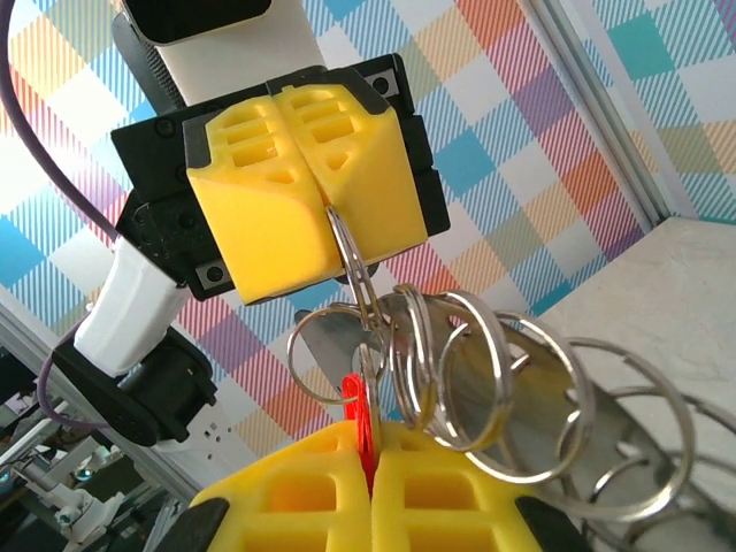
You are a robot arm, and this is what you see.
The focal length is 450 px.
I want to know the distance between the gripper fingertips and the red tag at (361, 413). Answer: About 1.3 cm straight-line.
